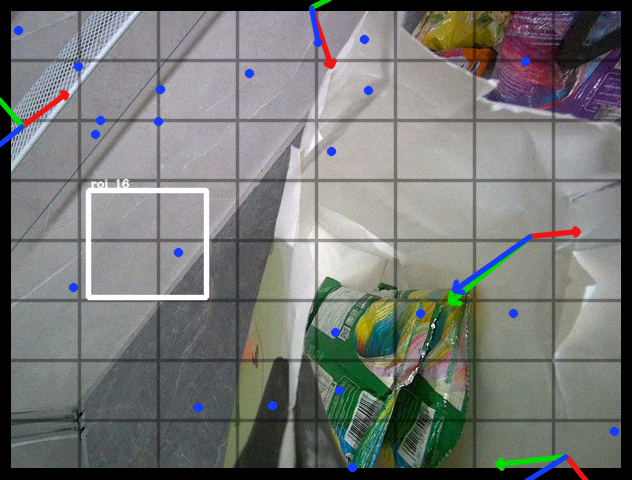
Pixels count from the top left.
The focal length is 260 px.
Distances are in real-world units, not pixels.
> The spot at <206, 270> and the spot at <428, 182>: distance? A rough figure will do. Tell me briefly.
It comes to 405 mm.
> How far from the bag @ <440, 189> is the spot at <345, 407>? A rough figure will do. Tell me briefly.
Straight line: 157 mm.
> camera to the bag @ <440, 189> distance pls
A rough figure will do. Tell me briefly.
About 179 mm from the camera.
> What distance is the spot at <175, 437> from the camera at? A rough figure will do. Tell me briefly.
About 365 mm from the camera.
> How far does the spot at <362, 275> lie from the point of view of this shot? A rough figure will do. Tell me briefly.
Estimated at 290 mm.
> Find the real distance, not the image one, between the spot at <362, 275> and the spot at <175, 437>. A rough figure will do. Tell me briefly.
approx 355 mm
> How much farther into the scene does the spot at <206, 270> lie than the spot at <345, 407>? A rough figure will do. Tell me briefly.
Around 269 mm deeper.
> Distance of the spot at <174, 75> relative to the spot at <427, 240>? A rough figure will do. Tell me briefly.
Somewhere around 381 mm.
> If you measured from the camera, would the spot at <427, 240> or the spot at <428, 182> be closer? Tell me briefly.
The spot at <428, 182> is nearer.
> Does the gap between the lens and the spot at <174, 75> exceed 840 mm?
nope
